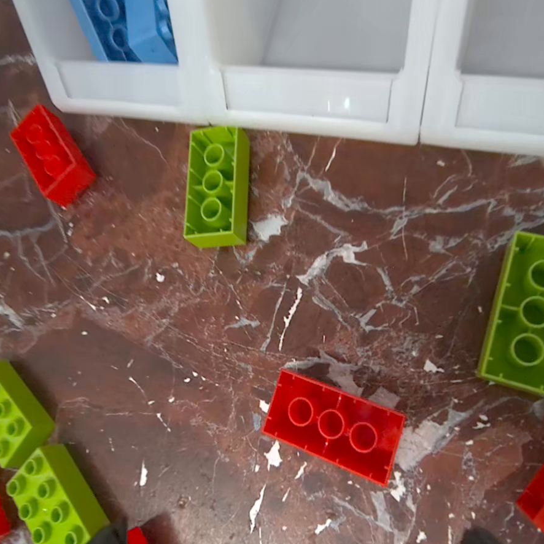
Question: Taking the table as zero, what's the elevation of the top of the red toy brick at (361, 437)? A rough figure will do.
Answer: 22 mm

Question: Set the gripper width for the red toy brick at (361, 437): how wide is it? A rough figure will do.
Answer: 32 mm

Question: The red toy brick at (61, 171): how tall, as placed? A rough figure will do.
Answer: 24 mm

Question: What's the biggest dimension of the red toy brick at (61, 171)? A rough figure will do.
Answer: 69 mm

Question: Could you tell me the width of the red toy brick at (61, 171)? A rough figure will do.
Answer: 38 mm

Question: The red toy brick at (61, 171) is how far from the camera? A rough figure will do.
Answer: 283 mm

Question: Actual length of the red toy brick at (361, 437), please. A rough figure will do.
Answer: 62 mm

